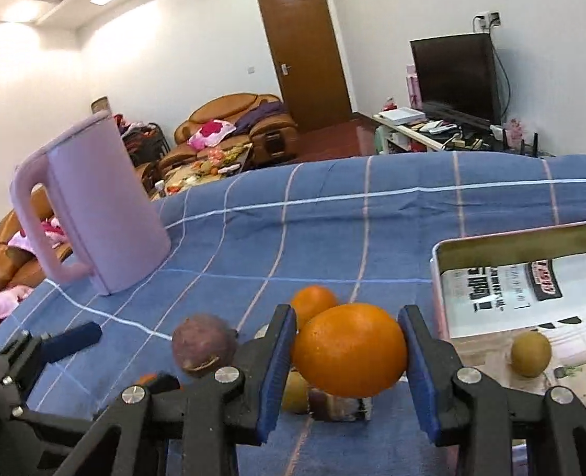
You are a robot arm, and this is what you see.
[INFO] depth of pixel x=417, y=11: 5.5ft
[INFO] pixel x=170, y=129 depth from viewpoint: 13.0ft
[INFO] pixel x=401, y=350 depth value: 0.3ft
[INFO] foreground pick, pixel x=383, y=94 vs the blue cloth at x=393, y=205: the blue cloth at x=393, y=205
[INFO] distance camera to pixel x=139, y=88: 12.1ft
